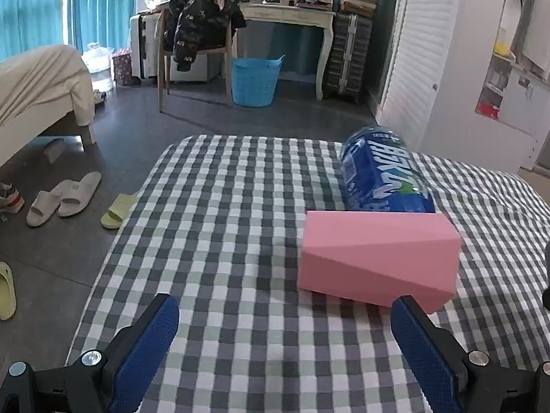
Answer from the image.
Prompt: Jaw opening for the pink hexagonal cup (centimeters)? Reply in plain English.
Response: Roughly 5.7 cm.

Prompt: Quick one: depth of the blue bottle (centimeters)? Reply in plain English.
Response: Its depth is about 19.7 cm.

Prompt: Seen from the camera, which is farther off, the tablecloth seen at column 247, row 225 or the pink hexagonal cup? Reply in plain English.
Response: The tablecloth is deeper.

Prompt: what is distance between the pink hexagonal cup seen at column 378, row 261 and the blue bottle seen at column 381, row 178
In centimeters, please. Reply in plain English.
Response: The distance is about 6.8 cm.

